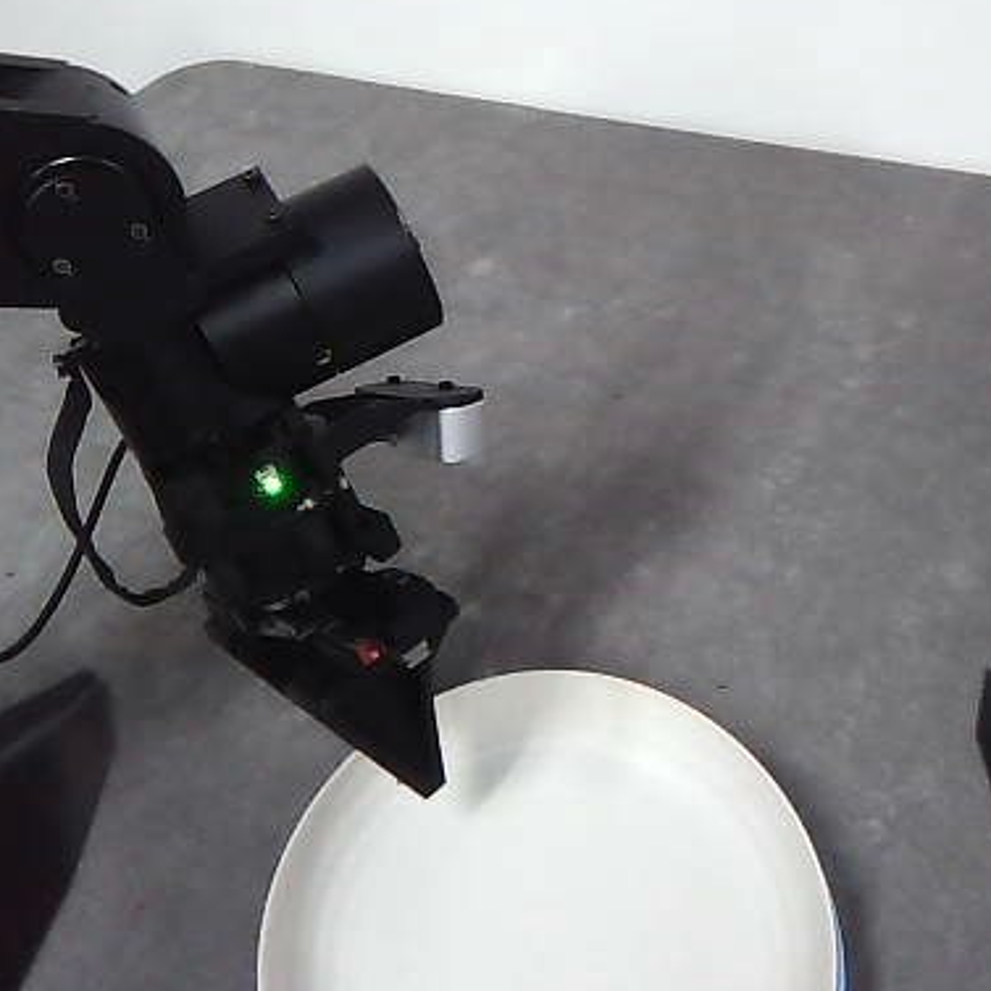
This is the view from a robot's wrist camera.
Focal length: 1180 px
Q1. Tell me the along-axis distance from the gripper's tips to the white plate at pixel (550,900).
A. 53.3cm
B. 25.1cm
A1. B

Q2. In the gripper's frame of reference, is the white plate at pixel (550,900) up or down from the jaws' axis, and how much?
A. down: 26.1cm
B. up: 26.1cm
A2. A

